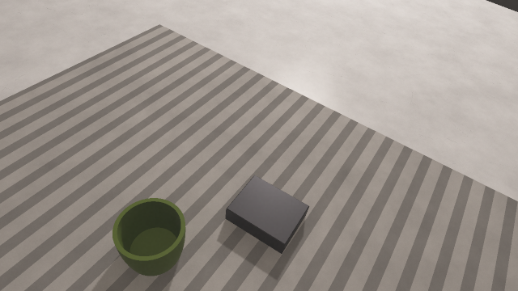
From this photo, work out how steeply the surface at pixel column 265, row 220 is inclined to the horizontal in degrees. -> 0°
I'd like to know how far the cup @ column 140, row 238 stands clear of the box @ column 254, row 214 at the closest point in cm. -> 5 centimetres
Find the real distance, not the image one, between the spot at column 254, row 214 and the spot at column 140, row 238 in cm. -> 12 centimetres
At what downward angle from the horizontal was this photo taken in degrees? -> 47°
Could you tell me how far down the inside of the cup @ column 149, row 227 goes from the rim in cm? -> 4 centimetres
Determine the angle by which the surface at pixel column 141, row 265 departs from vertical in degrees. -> 3°
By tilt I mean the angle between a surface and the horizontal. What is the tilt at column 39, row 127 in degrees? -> 0°
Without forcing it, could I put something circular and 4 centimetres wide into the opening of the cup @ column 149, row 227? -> Yes
